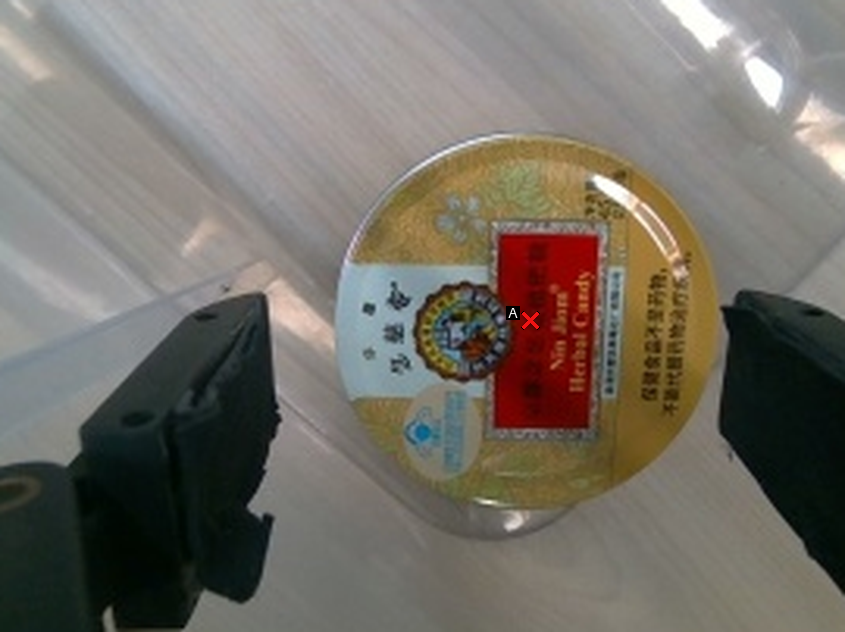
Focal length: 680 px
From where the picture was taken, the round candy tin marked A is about 12.3 cm away.
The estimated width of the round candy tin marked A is 6.8 cm.
